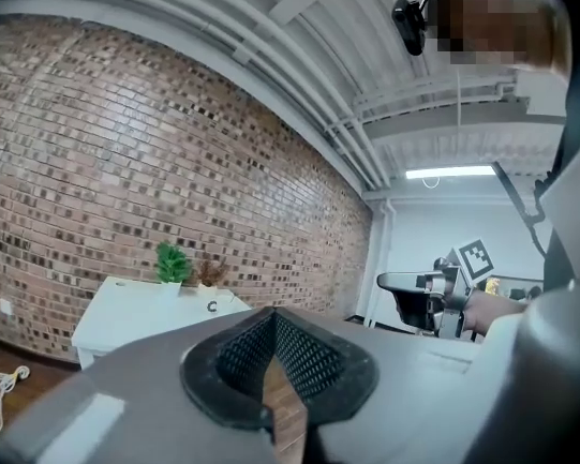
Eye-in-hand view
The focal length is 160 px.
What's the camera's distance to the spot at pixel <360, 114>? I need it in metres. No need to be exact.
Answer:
Approximately 1.51 m.
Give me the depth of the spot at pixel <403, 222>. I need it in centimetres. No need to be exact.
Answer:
Estimated at 285 cm.
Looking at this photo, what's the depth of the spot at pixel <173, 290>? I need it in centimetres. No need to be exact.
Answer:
Close to 66 cm.
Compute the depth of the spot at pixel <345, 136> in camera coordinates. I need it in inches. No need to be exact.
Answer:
Its depth is about 64 in.
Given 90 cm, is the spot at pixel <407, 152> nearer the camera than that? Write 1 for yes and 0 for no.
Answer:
0
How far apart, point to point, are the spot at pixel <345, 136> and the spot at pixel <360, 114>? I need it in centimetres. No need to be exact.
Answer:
Around 32 cm.
